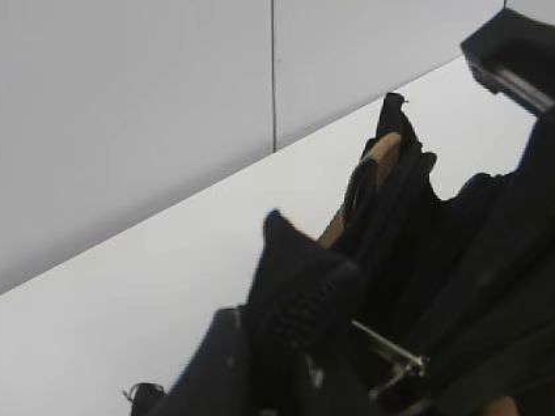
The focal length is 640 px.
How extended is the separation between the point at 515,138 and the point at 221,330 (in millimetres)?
547

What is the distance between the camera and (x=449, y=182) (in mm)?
540

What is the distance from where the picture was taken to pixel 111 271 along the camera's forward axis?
0.451 meters

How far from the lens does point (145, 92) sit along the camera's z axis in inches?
18.07

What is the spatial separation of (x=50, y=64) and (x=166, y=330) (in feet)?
0.596

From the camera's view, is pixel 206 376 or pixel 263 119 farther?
pixel 263 119

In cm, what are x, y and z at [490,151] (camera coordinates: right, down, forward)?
(18.8, -5.1, 57.9)

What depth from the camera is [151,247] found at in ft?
1.548

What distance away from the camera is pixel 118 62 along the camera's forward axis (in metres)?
0.431

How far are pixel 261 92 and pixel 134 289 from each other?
0.207 metres

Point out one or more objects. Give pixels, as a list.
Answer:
- zipper [409, 360]

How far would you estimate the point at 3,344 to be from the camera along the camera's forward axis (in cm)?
39.5

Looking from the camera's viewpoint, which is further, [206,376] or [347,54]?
[347,54]

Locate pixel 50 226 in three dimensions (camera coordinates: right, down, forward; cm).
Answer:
(-16.1, 1.3, 45.3)

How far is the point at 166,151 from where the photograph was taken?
0.499 metres

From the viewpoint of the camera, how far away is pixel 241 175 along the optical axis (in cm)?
54.9

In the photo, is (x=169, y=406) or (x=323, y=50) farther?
(x=323, y=50)

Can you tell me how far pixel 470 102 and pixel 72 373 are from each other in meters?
0.465
